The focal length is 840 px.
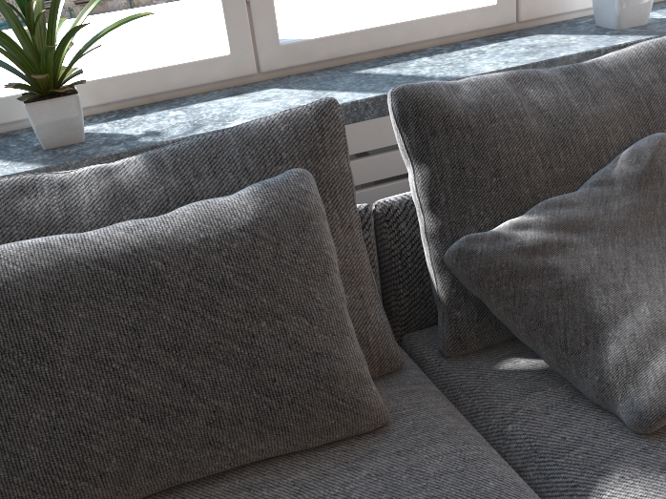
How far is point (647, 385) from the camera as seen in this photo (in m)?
1.28

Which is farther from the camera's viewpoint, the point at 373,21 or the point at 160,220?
the point at 373,21

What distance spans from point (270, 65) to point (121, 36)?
164 ft

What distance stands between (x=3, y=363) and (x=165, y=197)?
0.37m

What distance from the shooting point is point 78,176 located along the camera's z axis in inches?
54.9

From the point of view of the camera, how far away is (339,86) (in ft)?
6.18

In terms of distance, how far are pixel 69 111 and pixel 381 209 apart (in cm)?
63

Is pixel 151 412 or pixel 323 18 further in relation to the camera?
pixel 323 18

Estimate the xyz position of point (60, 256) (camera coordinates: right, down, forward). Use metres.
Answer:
(-0.39, 0.01, 1.23)

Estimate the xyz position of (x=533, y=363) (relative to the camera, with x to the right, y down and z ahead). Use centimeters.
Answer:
(36, 20, 148)

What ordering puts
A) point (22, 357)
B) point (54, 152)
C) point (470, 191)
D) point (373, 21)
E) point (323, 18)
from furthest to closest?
point (323, 18)
point (373, 21)
point (54, 152)
point (470, 191)
point (22, 357)

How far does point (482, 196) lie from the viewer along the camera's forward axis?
1.52m

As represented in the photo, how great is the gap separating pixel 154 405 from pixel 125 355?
0.28 ft

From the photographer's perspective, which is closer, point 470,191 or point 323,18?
point 470,191

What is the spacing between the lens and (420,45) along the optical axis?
213cm

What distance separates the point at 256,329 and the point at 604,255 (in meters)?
0.60

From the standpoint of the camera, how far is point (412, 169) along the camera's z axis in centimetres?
154

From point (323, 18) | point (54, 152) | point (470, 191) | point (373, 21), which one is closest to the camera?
point (470, 191)

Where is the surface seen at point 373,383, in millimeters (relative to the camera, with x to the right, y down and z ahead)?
(66, 216, 1353)

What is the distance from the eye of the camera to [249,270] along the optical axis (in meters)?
1.28

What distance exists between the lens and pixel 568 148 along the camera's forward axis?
5.09 ft

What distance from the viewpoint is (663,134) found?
1.56m

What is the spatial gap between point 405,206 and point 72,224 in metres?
0.62
